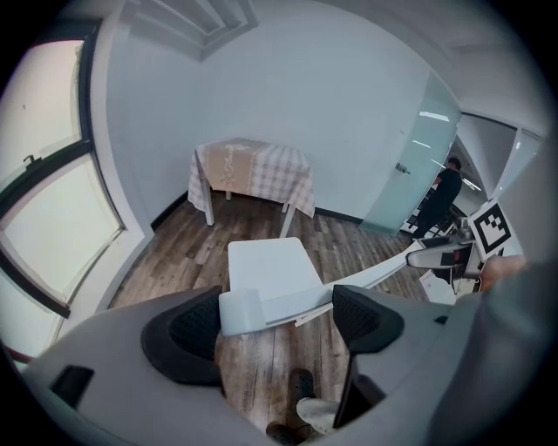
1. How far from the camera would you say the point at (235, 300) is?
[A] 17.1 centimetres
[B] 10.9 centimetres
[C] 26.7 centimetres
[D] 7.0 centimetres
D
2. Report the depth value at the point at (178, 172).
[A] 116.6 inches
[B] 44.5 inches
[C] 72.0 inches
B
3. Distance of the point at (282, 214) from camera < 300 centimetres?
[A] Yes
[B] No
A
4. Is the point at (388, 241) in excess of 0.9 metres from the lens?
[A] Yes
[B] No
A
